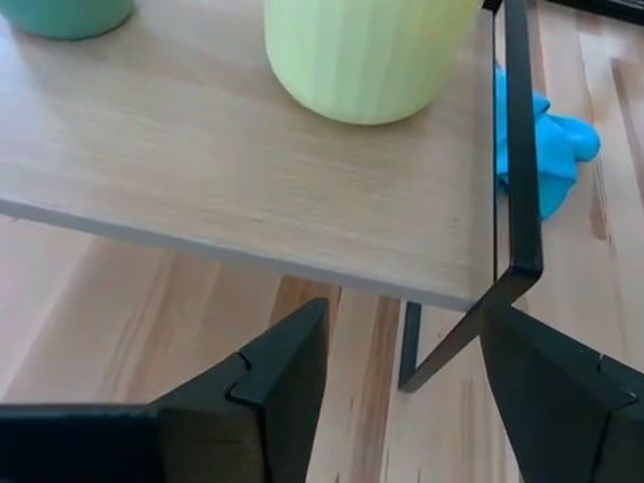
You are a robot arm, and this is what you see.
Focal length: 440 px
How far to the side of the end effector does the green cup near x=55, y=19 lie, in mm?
Left: 145 millimetres
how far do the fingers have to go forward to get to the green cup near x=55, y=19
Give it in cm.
About 10.6 centimetres
